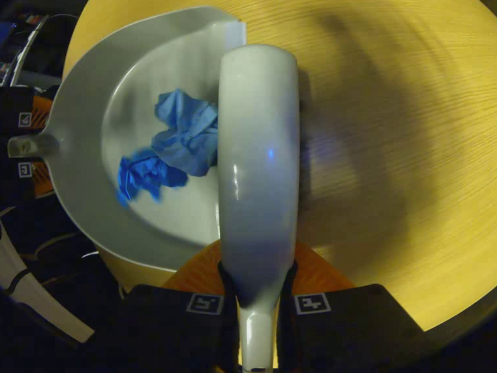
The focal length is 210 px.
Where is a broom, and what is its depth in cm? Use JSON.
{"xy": [258, 147], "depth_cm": 9.5}
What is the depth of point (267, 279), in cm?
9.6
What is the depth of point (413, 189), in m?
0.12
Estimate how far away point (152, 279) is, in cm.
18.6
